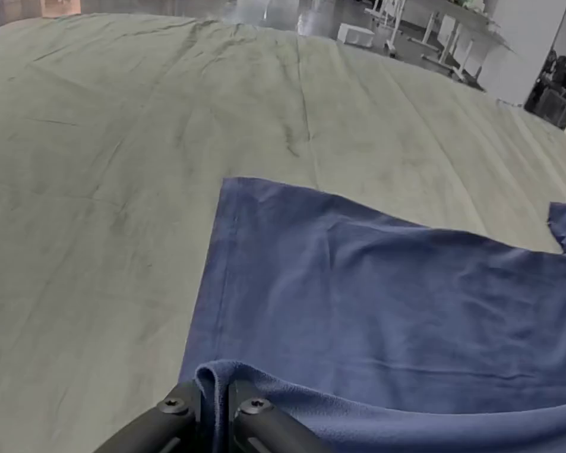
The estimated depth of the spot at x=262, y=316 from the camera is 21.8 centimeters.
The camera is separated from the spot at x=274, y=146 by 36.7 centimeters.
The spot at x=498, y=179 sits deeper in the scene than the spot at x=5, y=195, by 23.7 centimeters.
